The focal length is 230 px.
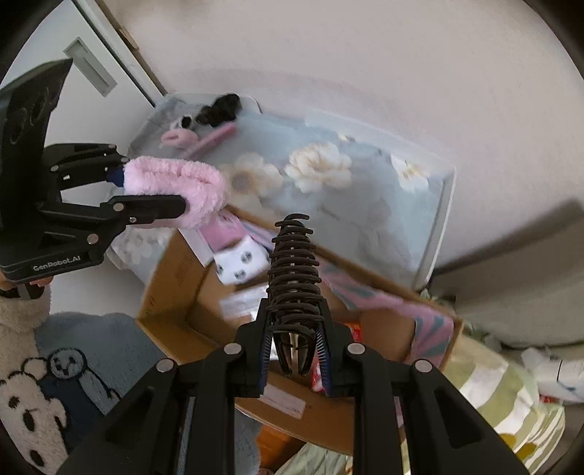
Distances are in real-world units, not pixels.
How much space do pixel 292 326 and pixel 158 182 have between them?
0.412 feet

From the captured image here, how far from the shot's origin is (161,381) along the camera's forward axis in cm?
5.8

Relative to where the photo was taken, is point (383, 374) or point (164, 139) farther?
point (164, 139)

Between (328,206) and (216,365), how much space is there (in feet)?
0.900

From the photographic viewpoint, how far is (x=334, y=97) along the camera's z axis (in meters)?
0.279

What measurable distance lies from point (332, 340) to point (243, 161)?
1.077 ft

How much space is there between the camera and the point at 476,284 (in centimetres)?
33.0

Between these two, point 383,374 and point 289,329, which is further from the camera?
point 289,329

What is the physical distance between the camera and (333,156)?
32.8 centimetres

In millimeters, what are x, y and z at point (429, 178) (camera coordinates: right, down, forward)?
(217, -103, 293)

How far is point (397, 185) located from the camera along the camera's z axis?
309mm

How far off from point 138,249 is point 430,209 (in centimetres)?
49.5

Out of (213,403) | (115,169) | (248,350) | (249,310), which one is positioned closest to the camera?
(213,403)

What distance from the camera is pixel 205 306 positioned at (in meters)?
0.291

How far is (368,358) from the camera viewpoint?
0.235 ft

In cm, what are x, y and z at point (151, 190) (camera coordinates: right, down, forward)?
(-9.3, -3.6, 12.8)

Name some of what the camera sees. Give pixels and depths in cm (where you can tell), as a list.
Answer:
- plush sleeve (26, 395)
- open cardboard box (172, 281): 24.0 cm
- floral-covered table (365, 205): 30.6 cm

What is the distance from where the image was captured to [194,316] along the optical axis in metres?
0.289
